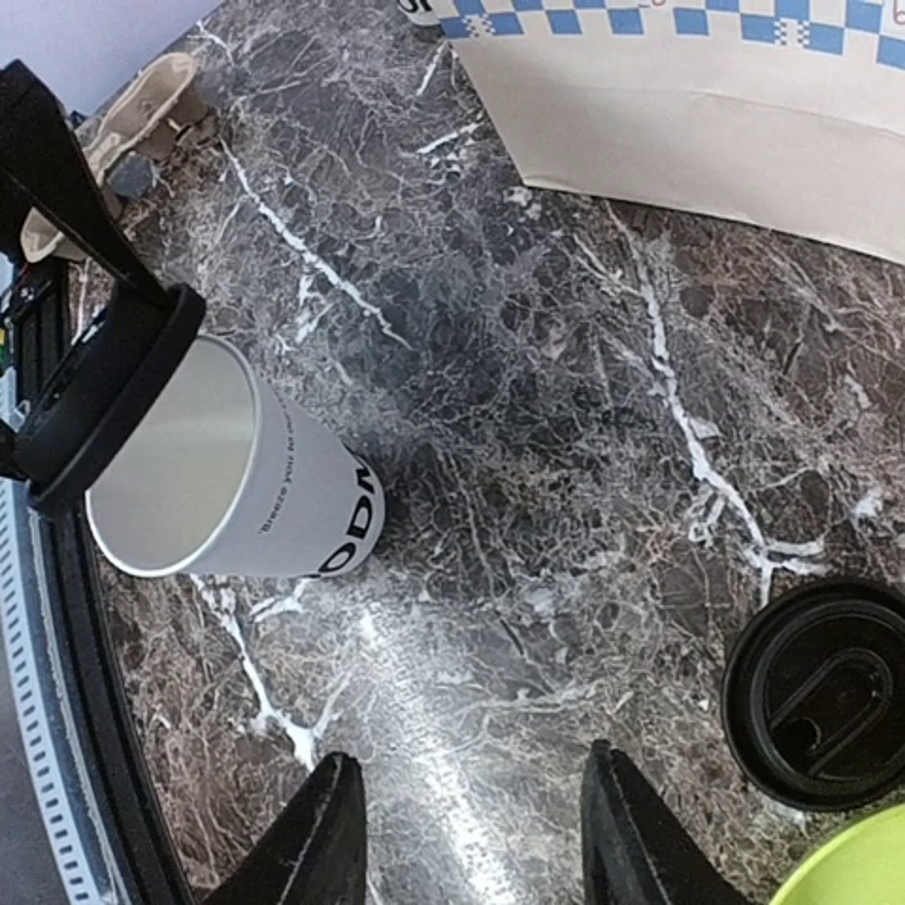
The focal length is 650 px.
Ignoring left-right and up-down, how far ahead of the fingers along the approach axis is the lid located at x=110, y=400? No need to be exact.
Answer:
8 cm.
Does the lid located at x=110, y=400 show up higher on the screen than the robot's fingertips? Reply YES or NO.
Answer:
YES.
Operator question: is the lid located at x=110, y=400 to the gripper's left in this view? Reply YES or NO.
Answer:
YES.
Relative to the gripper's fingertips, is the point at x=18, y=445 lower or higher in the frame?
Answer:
Higher.
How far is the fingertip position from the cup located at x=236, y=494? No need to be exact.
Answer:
12 cm.
